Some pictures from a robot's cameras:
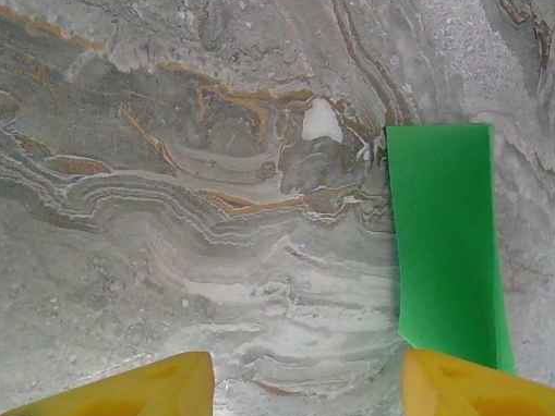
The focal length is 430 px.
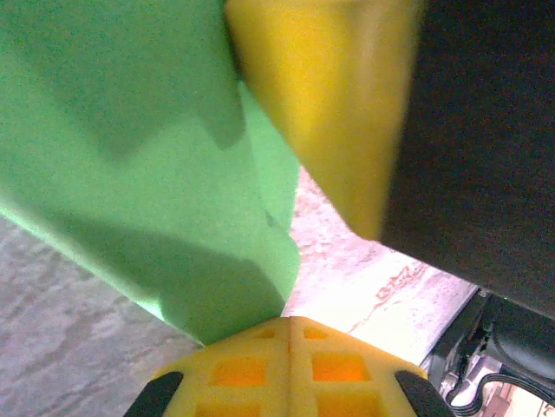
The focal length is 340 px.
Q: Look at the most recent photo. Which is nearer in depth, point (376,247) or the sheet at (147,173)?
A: The sheet at (147,173)
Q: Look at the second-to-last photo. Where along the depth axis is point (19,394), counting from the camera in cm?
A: 12.5 centimeters
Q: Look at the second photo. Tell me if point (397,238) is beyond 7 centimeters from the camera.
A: No
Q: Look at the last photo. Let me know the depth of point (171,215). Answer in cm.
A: 5.6 centimeters
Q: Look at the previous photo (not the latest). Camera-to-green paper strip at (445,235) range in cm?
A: 20.3 centimeters
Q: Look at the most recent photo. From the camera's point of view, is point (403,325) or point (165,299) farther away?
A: Point (403,325)
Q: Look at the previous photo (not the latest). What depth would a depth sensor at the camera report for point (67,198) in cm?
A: 12.8 centimeters
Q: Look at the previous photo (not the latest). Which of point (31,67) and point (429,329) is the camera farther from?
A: Point (429,329)
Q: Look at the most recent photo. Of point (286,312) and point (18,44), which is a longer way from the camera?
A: Point (286,312)
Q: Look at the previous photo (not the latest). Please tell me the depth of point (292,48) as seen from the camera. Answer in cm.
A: 16.7 centimeters
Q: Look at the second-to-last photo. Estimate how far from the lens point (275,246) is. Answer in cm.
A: 17.0 centimeters
